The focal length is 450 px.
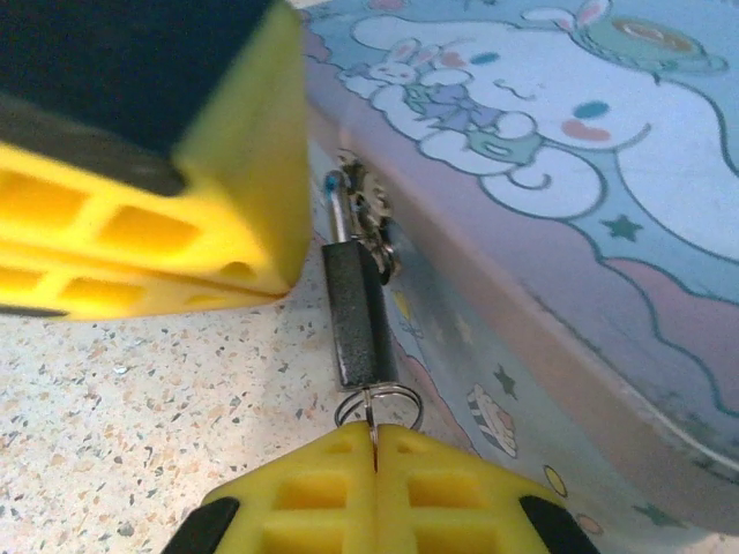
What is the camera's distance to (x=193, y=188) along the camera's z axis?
0.043 meters

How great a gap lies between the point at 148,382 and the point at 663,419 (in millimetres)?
143

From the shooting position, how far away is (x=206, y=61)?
0.045 metres

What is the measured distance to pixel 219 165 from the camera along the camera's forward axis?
0.142ft

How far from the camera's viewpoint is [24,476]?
129mm

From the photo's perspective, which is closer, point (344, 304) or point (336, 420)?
point (344, 304)

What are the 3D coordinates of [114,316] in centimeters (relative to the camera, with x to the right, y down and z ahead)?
(-4.0, 0.6, 7.1)

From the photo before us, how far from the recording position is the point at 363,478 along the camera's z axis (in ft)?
0.227

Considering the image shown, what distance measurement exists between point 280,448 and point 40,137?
0.110 metres

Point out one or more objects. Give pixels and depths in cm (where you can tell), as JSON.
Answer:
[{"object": "key", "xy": [377, 406]}, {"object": "dark-grey padlock", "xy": [352, 312], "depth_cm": 9.4}, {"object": "pale blue cartoon tin", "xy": [554, 196]}]

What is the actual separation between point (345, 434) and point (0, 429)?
0.409ft

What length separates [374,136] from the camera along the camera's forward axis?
0.308 feet

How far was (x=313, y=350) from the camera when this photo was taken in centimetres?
14.9

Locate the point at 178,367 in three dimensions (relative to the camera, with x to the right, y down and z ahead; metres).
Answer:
(-0.064, 0.029, 0.149)

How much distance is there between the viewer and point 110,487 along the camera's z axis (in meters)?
0.124

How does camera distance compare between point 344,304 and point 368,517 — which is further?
point 344,304

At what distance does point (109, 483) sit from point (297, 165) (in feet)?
0.374

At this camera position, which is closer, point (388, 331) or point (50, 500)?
point (388, 331)
